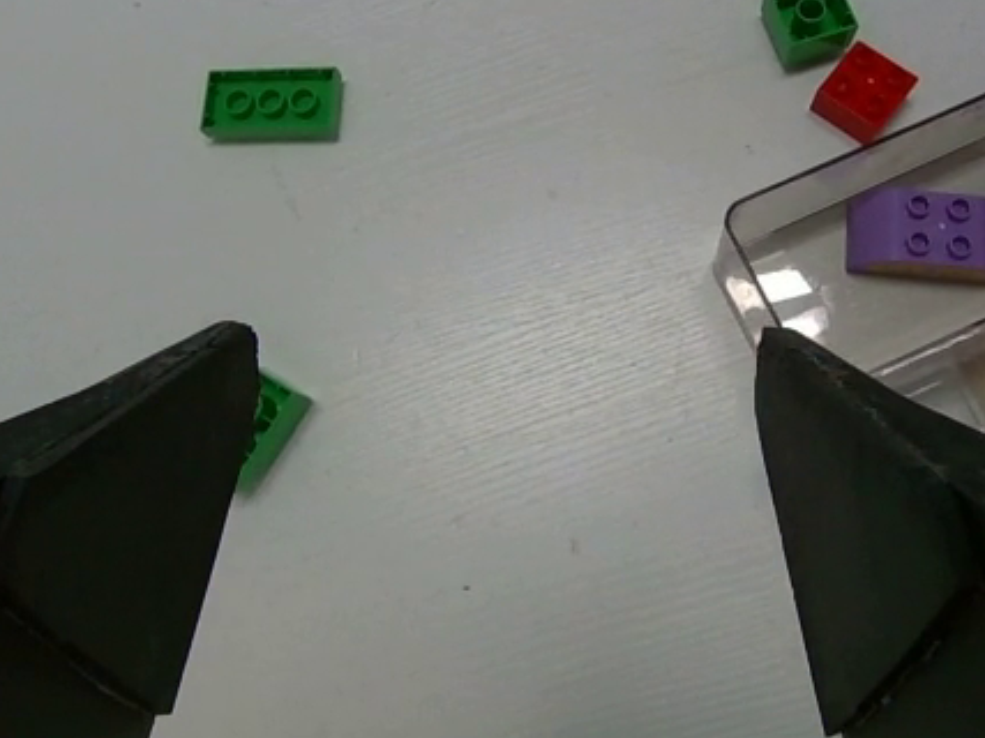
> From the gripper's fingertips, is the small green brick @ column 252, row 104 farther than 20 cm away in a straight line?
yes
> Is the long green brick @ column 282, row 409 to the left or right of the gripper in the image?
left
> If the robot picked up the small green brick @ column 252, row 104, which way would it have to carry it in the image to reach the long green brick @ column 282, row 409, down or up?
down
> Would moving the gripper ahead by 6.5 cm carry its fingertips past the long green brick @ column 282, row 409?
no
